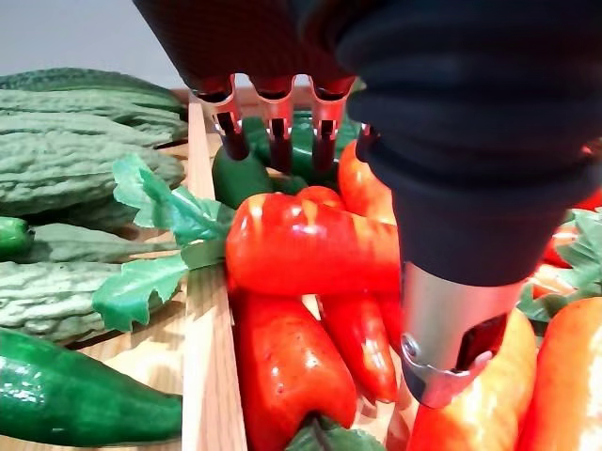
[request] How far are the surface at 517,164 and the surface at 53,315 from each other? Reply in plain English.
[reply] ~0.183 meters
[request] Which is further into the scene, the surface at 99,179 or the surface at 313,70? Reply in plain English.
[reply] The surface at 99,179 is the more distant one.
[request] delta depth the surface at 88,158 vs the surface at 419,254? Reply in plain English.
[reply] I'd say 0.105 meters.
[request] Need the closer of the surface at 53,315 and the surface at 472,113 to the camera. Reply in plain English.
[reply] It looks like the surface at 472,113 is nearer.
[request] What is the depth value of the surface at 517,164? Reply in plain English.
[reply] I'd estimate 0.047 meters.
